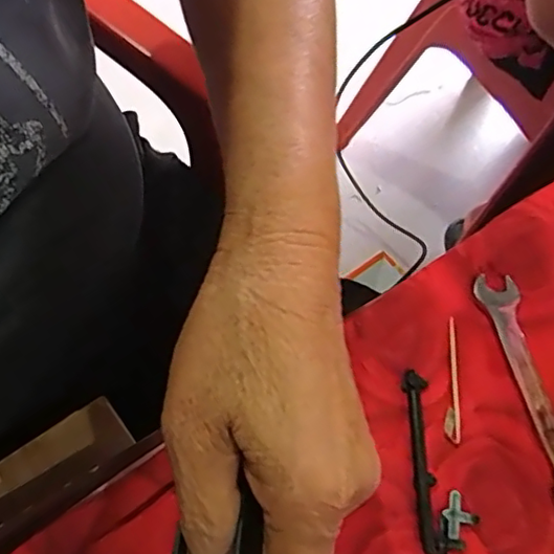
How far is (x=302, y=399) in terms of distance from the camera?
0.20 metres

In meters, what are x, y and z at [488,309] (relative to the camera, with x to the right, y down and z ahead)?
(0.106, 0.017, 0.324)

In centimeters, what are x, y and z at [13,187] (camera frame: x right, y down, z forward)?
(-10.0, -3.4, 21.8)

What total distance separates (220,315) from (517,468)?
17.2 cm

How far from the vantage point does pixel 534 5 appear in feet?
1.45

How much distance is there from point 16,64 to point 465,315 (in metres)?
0.24

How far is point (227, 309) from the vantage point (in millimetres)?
202

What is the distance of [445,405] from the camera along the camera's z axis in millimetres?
298

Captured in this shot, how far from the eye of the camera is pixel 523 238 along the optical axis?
0.34m

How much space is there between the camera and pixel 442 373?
30.4cm

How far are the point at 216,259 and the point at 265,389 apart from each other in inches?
1.96

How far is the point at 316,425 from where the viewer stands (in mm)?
197

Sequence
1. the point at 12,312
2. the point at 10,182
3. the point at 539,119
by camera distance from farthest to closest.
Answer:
the point at 539,119, the point at 12,312, the point at 10,182

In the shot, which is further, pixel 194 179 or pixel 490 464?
pixel 194 179

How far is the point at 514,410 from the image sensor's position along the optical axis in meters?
0.30

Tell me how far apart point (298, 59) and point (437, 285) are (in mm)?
145

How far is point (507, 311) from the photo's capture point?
324 mm

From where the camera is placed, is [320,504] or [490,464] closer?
[320,504]

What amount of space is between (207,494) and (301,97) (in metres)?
0.15

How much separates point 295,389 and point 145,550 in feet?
0.37

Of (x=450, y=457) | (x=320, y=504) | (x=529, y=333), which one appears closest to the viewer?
(x=320, y=504)

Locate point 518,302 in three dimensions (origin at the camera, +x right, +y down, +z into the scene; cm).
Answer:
(12.2, 1.3, 32.7)

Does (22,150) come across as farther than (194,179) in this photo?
No
